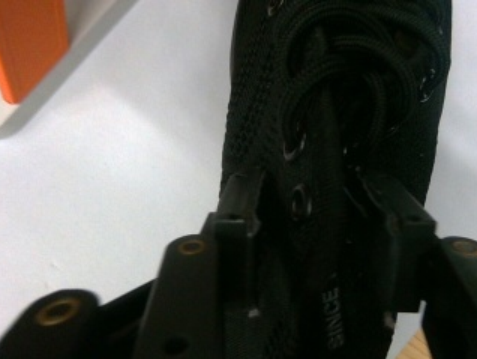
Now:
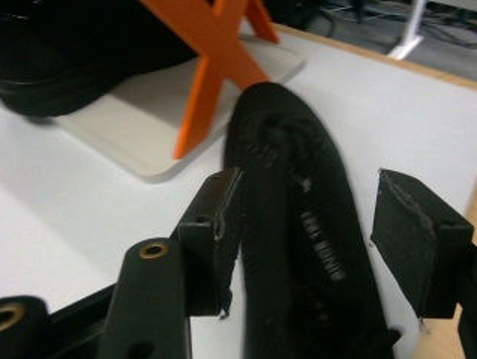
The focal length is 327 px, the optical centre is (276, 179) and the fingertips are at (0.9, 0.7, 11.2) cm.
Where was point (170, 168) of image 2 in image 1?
[8, 119]
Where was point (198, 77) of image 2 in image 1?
out of view
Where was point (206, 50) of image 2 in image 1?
out of view
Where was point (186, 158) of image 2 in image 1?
[31, 101]
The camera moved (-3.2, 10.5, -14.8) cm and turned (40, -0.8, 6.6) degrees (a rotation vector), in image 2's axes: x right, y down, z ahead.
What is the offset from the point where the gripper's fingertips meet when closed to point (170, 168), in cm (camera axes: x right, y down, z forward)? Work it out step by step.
In image 1: (8, 119)
Lens distortion: small
Without the rotation = (8, 119) rotated by (-40, 0.8, -6.6) degrees = (-20, 403)
Shift in y = 403 − 168 = 235 px
Pixels from centre = 403 − 179 = 224 px
Depth = (focal length × move down − pixels from centre × move ahead) / shift = (327 × 10.5 − 224 × (-14.8)) / 235 = (3433.5 − (-3315.2)) / 235 = 6748.7 / 235 = 28.7 cm
Right of the camera = (x − centre x) × depth / focal length = (170 − 276) × 28.7 / 327 = -9.3 cm
Down from the camera = (y − centre y) × depth / focal length = (168 − 179) × 28.7 / 327 = -1.0 cm
From the fingertips = (right, down, depth) − fingertips = (-9.3, -1.0, 28.7) − (0.9, 0.7, 11.2) = (-10.2, -1.7, 17.5) cm
Between the fingers? no
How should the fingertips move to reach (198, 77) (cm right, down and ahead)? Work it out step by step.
In image 1: out of view, so can't triangulate
Depth by eye ≈ 26.7 cm
Right of the camera = (x − centre x) × depth / focal length = (198 − 276) × 26.7 / 327 = -6.4 cm
Down from the camera = (y − centre y) × depth / focal length = (77 − 179) × 26.7 / 327 = -8.3 cm
From the fingertips = (right, down, depth) − fingertips = (-6.4, -8.3, 26.7) − (0.9, 0.7, 11.2) = (-7.3, -9.0, 15.5) cm
Between the fingers? no
